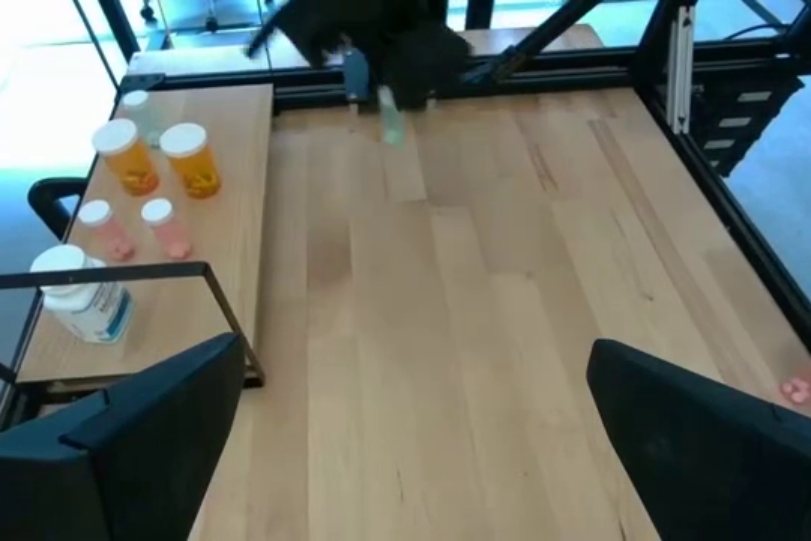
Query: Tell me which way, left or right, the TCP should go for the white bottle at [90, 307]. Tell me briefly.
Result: Pretty sure it's left.
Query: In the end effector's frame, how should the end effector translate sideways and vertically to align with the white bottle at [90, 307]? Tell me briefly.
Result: Shift 234 mm to the left and 98 mm down.
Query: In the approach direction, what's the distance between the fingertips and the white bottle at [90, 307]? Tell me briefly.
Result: Still 252 mm.
